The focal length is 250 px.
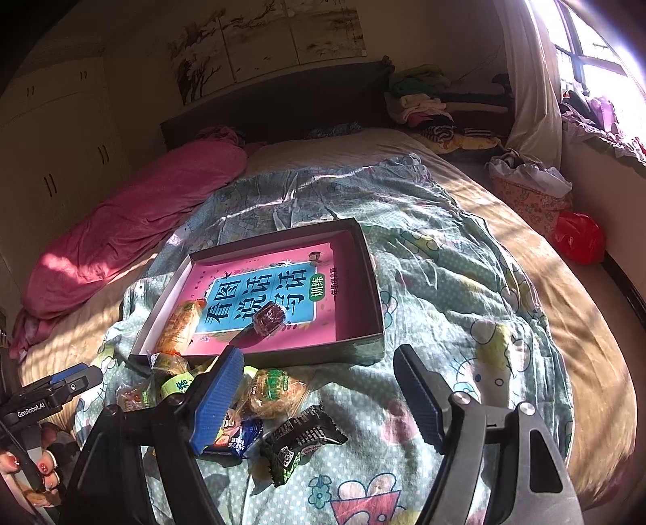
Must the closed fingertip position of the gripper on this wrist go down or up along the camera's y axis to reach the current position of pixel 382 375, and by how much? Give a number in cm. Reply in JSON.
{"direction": "down", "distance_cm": 4.2}

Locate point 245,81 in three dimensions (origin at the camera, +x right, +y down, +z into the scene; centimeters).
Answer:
(-68.3, -181.7, 162.0)

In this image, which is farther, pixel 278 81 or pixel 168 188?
pixel 278 81

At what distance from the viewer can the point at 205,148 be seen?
2.758 feet

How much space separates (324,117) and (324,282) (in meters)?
1.89

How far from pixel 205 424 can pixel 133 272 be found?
2.063ft

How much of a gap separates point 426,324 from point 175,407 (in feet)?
0.78

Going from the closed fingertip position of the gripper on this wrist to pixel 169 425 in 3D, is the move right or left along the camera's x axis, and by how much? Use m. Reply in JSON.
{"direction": "left", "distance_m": 0.049}

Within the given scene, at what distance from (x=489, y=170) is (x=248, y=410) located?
157.8cm

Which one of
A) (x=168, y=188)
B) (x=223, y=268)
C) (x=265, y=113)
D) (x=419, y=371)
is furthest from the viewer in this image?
(x=265, y=113)

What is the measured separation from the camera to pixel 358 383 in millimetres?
201

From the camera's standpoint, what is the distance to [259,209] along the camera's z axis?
56.2 cm

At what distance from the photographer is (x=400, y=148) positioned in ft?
2.91

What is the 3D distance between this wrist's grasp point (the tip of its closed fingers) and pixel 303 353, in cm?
8.7

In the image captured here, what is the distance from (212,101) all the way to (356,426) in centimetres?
254.4

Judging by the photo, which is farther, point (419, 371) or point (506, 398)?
point (506, 398)

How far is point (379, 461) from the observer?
0.487ft

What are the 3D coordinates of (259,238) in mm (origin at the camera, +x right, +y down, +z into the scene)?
(-100, -72, 395)

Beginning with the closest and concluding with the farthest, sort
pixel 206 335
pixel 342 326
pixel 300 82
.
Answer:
pixel 342 326, pixel 206 335, pixel 300 82

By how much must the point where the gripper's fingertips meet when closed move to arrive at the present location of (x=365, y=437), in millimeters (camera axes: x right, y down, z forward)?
(35, 86, 36)

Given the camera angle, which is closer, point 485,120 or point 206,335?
point 206,335

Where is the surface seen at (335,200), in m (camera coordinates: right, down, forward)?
(0.034, -0.189, 0.547)

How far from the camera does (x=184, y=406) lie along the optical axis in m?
0.07

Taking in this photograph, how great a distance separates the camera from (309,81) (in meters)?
1.54

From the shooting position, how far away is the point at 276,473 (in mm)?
143

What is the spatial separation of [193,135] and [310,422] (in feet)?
8.34

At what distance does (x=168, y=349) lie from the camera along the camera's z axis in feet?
0.79
